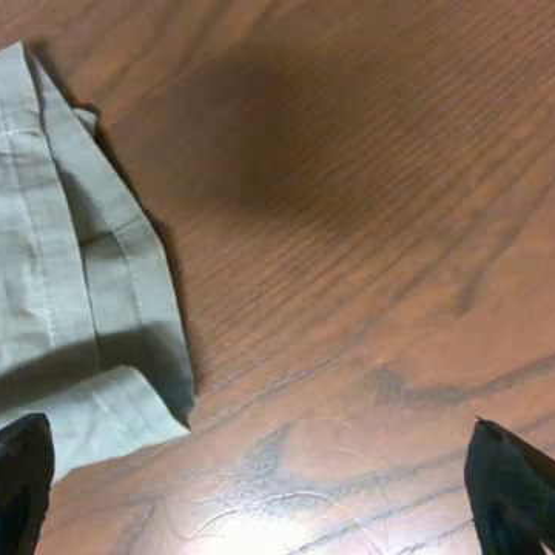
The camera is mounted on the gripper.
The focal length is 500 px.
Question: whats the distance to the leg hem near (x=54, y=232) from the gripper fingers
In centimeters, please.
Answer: Straight-line range from the fingertips to the leg hem near (x=54, y=232): 20.9 cm.

